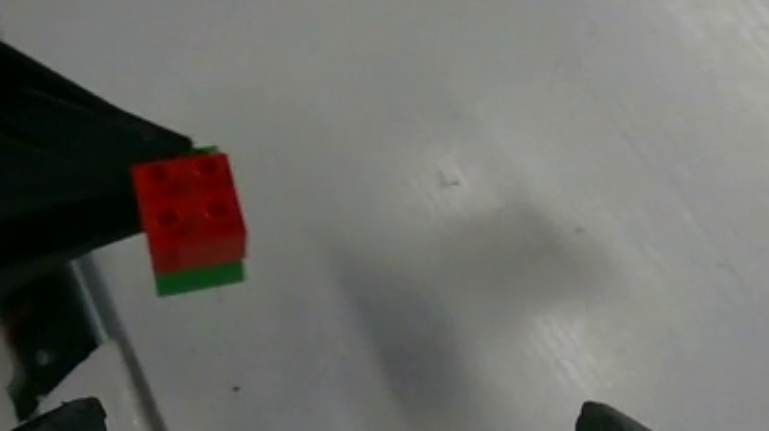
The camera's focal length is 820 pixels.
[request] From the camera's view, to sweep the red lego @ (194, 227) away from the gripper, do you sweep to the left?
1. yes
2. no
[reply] 1
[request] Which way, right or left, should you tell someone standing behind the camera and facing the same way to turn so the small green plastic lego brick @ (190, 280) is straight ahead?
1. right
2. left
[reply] 2
